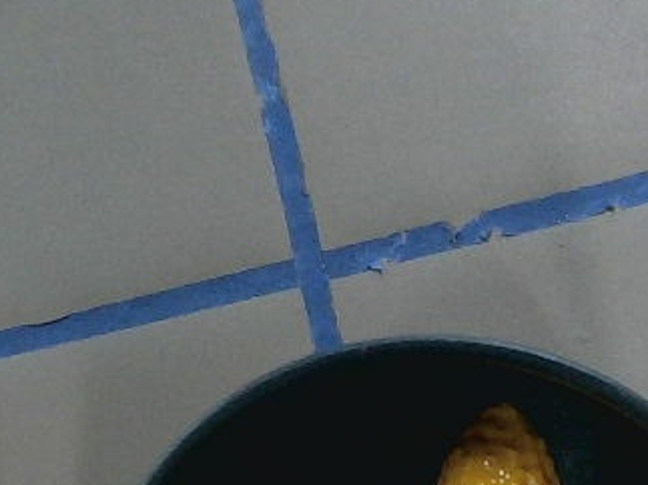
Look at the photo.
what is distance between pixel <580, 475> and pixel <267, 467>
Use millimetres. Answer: The distance of pixel <580, 475> from pixel <267, 467> is about 102 mm.
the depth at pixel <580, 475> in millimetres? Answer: The estimated depth of pixel <580, 475> from the camera is 284 mm.
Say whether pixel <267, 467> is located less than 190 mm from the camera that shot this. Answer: No.
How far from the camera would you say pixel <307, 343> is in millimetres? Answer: From the viewpoint of this photo, pixel <307, 343> is 313 mm away.
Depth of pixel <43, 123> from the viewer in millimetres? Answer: The depth of pixel <43, 123> is 342 mm.
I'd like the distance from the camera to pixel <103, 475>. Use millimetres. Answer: Relative to the camera, pixel <103, 475> sits at a depth of 325 mm.
